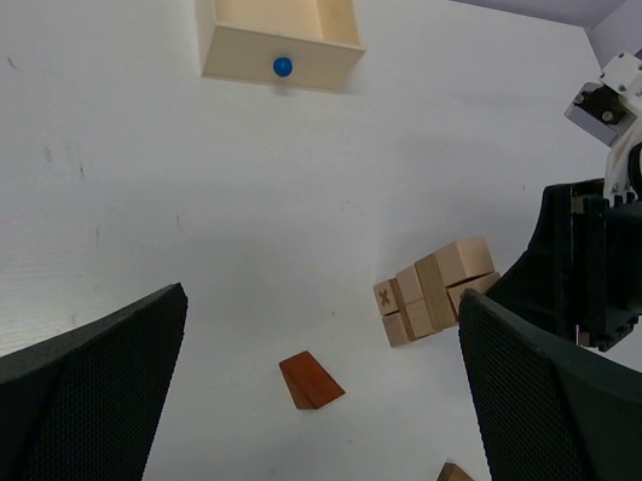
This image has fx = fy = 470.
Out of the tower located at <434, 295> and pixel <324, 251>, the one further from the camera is pixel <324, 251>.
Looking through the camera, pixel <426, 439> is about 44 cm away.
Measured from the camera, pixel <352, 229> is 48 cm away.
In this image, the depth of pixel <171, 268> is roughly 40 cm.
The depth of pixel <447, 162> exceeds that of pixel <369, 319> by 11 cm.
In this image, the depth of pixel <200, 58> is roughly 47 cm.
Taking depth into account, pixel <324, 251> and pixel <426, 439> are 20 cm apart.
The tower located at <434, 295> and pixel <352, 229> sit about 13 cm from each other.
